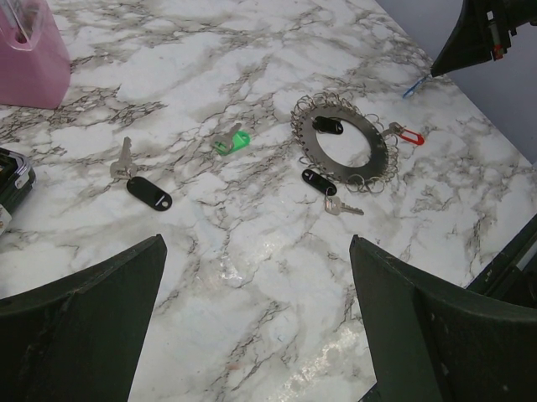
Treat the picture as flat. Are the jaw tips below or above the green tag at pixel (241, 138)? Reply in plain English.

In the picture, the jaw tips are below the green tag at pixel (241, 138).

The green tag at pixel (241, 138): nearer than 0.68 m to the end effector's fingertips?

yep

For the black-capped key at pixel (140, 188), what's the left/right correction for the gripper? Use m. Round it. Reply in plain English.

Compared with the fingertips, the black-capped key at pixel (140, 188) sits off to the side by 0.12 m to the left.

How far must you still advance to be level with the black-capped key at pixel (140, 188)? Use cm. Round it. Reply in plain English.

The forward distance from the fingertips along the approach axis to the black-capped key at pixel (140, 188) is 14 cm.

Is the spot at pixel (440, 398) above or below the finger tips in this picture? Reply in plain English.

The spot at pixel (440, 398) appears below the finger tips in the picture.

